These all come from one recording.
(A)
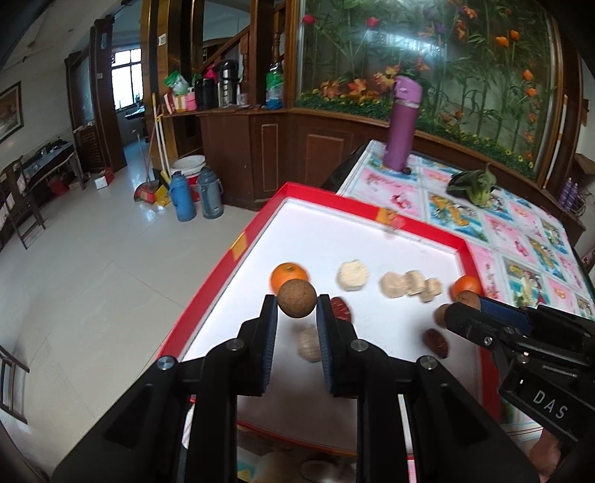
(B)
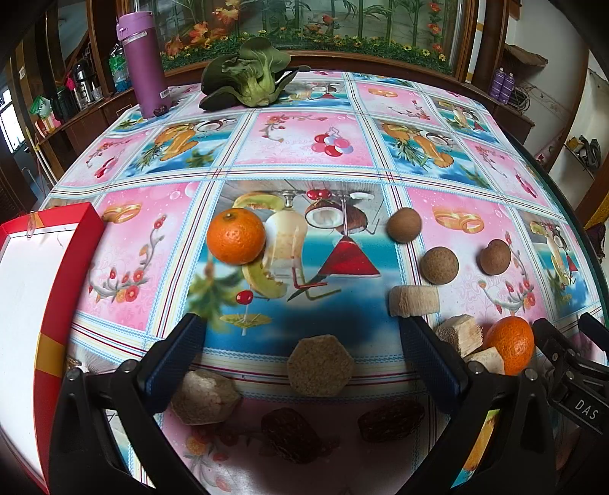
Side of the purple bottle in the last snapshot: left.
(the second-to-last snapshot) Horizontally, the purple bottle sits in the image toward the right.
